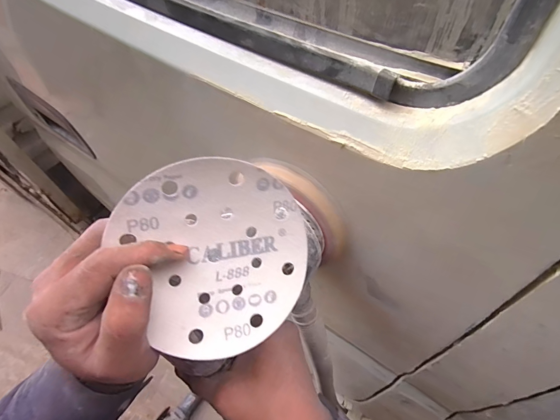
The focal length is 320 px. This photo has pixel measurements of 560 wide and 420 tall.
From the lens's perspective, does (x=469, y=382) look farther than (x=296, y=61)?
Yes

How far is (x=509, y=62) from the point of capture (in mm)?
184

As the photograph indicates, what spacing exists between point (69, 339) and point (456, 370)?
38.5 cm

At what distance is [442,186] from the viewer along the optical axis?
8.81 inches

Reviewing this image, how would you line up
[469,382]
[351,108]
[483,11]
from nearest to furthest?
[483,11] → [351,108] → [469,382]

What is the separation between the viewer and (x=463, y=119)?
207 mm

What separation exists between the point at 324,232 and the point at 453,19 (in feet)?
0.643

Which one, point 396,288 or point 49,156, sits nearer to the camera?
point 396,288

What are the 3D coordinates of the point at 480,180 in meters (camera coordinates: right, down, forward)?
(0.129, -0.019, 0.205)

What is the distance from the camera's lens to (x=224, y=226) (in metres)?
0.242

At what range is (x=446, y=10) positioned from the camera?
0.200 meters

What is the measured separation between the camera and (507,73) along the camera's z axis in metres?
0.188

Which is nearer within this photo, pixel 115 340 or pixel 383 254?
pixel 115 340

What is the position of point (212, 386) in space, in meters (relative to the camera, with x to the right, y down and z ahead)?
(-0.058, 0.151, 0.280)

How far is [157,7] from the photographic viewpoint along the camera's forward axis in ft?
1.024

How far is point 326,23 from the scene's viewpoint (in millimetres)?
250

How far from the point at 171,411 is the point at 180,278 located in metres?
1.371

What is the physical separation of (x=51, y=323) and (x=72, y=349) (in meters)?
0.022

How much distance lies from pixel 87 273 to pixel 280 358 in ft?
0.578

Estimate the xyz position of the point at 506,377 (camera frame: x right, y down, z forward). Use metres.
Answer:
(0.229, 0.169, 0.320)

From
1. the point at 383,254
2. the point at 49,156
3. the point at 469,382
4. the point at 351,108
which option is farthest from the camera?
the point at 49,156

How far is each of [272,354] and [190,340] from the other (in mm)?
88

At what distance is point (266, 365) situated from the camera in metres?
0.286
